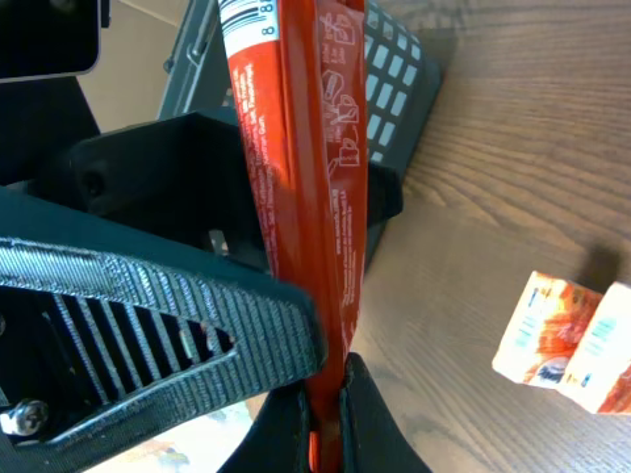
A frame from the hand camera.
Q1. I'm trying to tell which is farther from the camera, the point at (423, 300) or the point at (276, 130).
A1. The point at (423, 300)

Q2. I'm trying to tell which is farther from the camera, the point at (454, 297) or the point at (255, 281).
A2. The point at (454, 297)

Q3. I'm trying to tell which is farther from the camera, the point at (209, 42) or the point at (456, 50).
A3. The point at (456, 50)

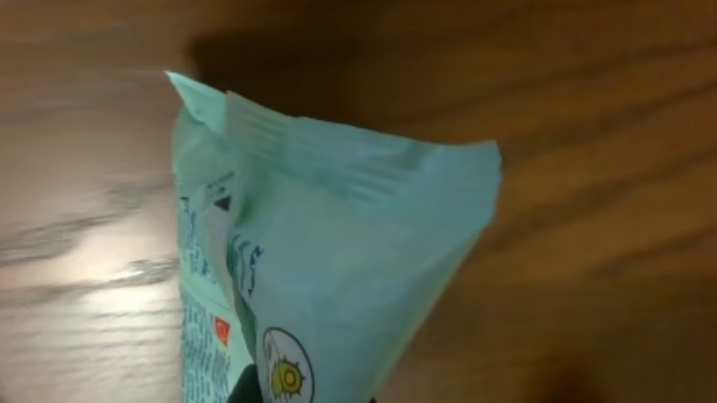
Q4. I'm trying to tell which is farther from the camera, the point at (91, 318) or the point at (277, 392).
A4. The point at (91, 318)

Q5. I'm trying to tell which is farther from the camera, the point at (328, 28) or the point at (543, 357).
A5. The point at (543, 357)

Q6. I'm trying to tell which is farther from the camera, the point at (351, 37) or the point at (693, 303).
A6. The point at (693, 303)

